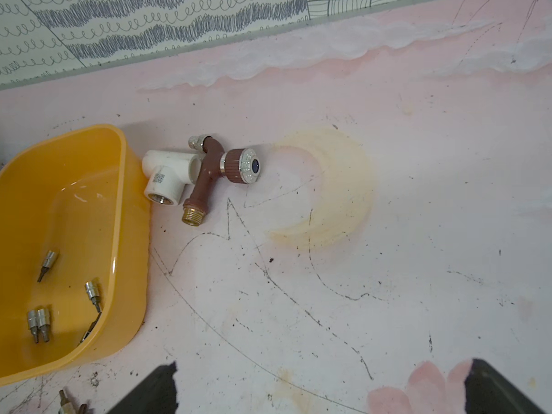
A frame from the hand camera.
The forward distance from the fingertips along the gripper's pointing direction to the yellow box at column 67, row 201 is 29.2 centimeters.
The side of the gripper that the white pipe fitting is on is the left.
The approach depth from the fingertips to the white pipe fitting is about 26.8 centimeters.
